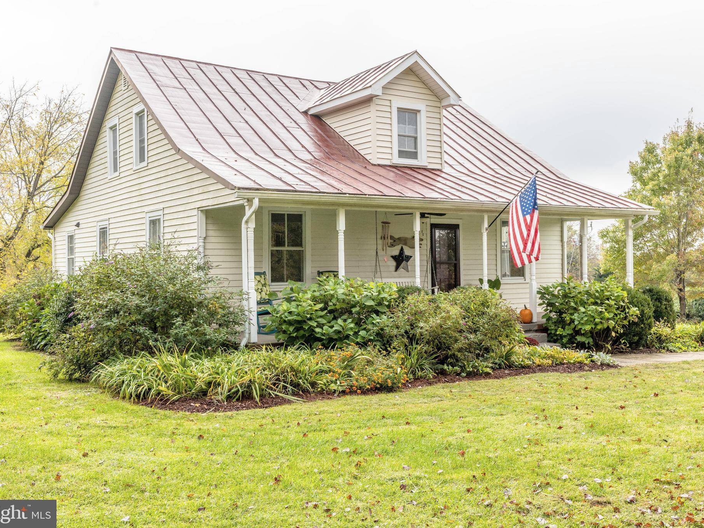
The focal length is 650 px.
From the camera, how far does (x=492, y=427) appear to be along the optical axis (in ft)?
21.6

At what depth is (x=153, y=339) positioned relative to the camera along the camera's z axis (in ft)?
31.1

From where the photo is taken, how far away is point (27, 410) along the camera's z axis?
297 inches

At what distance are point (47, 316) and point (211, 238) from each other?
3910mm

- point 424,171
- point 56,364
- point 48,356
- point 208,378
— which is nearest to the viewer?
point 208,378

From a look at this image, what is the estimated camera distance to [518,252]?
11544 mm

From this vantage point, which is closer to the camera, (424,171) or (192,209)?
(192,209)

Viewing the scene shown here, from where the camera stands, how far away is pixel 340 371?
346 inches

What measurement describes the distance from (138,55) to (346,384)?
10654 millimetres

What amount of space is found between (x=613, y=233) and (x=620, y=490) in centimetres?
2225

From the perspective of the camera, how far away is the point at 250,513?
4.45 m

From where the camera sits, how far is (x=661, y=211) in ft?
78.0

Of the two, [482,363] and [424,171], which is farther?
[424,171]

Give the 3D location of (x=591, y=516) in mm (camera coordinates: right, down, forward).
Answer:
(1634, 1723, 4390)

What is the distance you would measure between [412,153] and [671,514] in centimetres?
1115

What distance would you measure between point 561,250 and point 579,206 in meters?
2.74

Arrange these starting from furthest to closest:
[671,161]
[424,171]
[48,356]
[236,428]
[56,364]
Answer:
[671,161] > [424,171] > [48,356] > [56,364] > [236,428]

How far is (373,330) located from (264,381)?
234cm

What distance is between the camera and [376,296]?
10416mm

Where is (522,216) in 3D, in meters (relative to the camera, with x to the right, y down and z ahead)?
(3.06, -0.86, 11.61)

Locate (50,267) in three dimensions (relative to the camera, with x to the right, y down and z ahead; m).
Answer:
(-11.36, 0.15, 24.66)

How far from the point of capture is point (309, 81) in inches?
683
